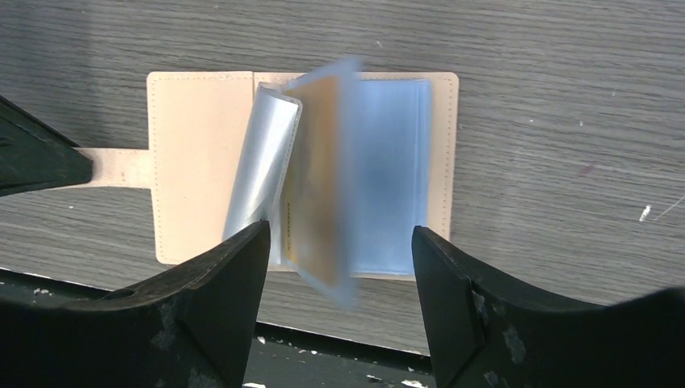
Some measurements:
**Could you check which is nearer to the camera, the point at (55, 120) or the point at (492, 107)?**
point at (492, 107)

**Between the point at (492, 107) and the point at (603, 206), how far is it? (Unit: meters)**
0.073

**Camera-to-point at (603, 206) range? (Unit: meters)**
0.170

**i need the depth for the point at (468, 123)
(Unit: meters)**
0.172

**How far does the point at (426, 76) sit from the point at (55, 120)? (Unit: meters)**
0.206

